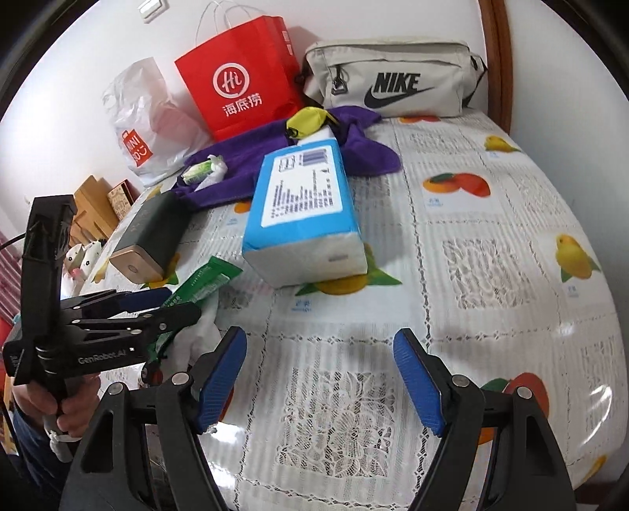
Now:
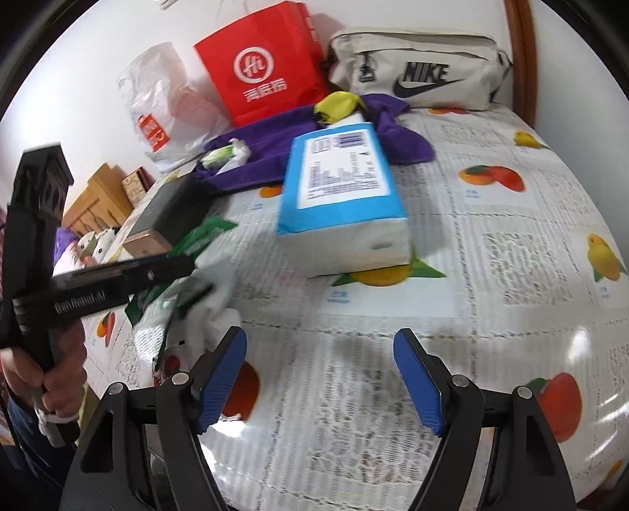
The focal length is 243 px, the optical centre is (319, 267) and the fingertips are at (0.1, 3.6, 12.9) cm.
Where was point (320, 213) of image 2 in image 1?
[281, 230]
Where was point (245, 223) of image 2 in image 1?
[221, 237]
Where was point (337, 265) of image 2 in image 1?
[299, 276]
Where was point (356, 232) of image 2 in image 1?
[314, 246]
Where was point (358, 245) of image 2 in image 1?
[317, 257]
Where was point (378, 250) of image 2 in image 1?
[336, 262]
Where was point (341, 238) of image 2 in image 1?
[300, 252]
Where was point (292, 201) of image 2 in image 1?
[257, 219]
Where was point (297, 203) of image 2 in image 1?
[262, 221]
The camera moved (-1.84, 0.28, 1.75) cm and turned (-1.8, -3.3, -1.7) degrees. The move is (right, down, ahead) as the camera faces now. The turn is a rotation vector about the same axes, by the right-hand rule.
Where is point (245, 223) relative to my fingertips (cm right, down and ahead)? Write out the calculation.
In image 1: (221, 237)
Lens distortion: small
Corrected for the turn = (221, 237) rotated by (1.8, 3.3, 1.7) degrees = (238, 227)
Disparity in x = 238 - 245 = -7 px, too small to triangulate
Depth by eye ≈ 27.5 cm
Right of the camera ≈ -8.8 cm
Down from the camera ≈ -5.2 cm
Offset = (right, down, depth) - fingertips = (-8.8, -5.2, 27.5) - (0.1, 3.6, 12.9) = (-8.9, -8.8, 14.6) cm
Is that point where the fingertips would close? no
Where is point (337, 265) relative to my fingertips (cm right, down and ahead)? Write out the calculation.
In image 1: (299, 276)
Lens distortion: small
Corrected for the turn = (299, 276) rotated by (1.8, 3.3, 1.7) degrees = (313, 268)
Disparity in x = 313 - 337 = -24 px
Pixels from centre = 313 - 319 = -6 px
Depth = (focal length * move right - pixels from centre * move ahead) / disparity = (243 * (-1.84) - (-6) * 1.75) / (-24) = (-447.12 - (-10.5)) / (-24) = -436.62 / (-24) = 18.2 cm
Right of the camera = (x - centre x) * depth / focal length = (337 - 319) * 18.2 / 243 = 1.3 cm
Down from the camera = (y - centre y) * depth / focal length = (265 - 267) * 18.2 / 243 = -0.1 cm
Offset = (right, down, depth) - fingertips = (1.3, -0.1, 18.2) - (0.1, 3.6, 12.9) = (1.2, -3.7, 5.3) cm
Is that point where the fingertips would close? no
